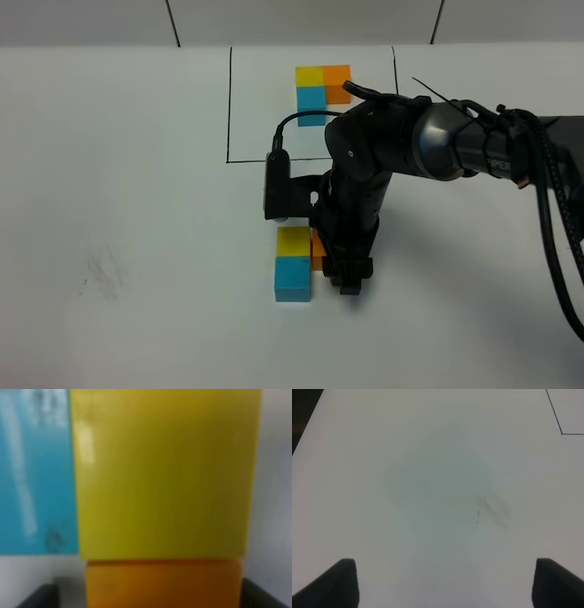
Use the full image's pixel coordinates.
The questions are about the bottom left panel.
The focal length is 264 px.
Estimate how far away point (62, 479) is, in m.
0.099
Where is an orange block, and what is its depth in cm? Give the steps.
Pixel: (164, 601)
Endpoints: (86, 601), (239, 601)
Size in the image = 239 - 86 = 153 px
Real size: about 5.2 cm
Distance from the camera = focal length * real size / size in the image = 264 * 5.2 / 153 = 9.0 cm
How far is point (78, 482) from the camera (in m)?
0.081
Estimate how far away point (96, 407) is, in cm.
7.6
